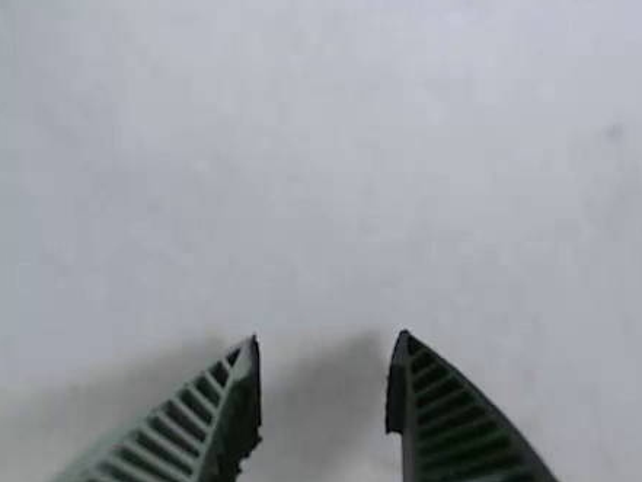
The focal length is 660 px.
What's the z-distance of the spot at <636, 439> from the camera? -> Roughly 5 inches
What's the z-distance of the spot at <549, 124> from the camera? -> Roughly 6 inches
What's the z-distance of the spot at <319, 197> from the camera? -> Roughly 5 inches
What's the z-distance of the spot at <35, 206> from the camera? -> Roughly 5 inches
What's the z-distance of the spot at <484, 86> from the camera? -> Roughly 5 inches
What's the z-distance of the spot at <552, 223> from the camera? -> Roughly 5 inches
